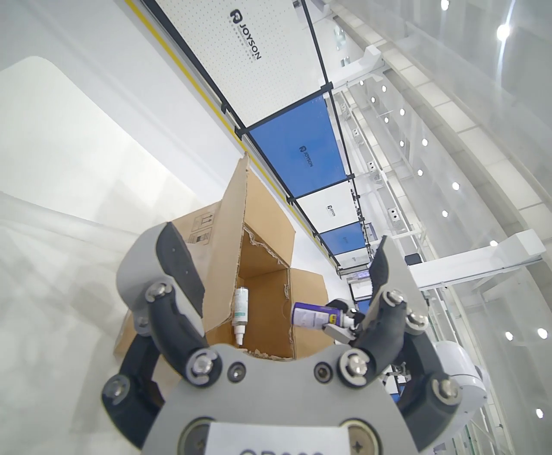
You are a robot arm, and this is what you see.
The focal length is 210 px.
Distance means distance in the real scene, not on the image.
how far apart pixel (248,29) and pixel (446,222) ~635.0 centimeters
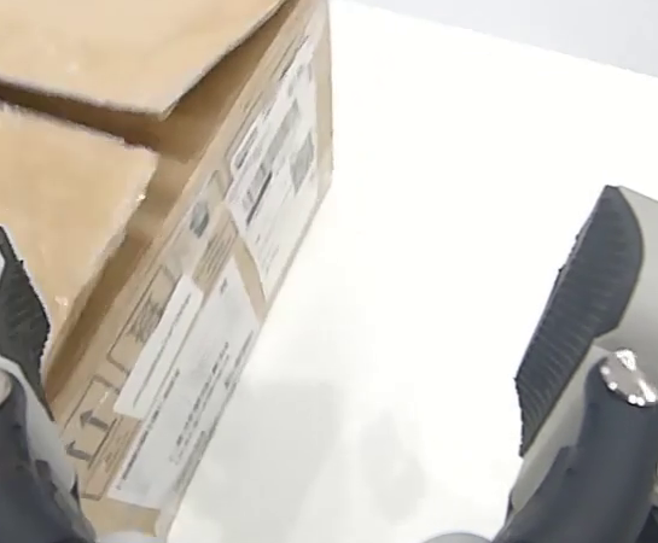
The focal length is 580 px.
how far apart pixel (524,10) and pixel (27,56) ~118.2 centimeters
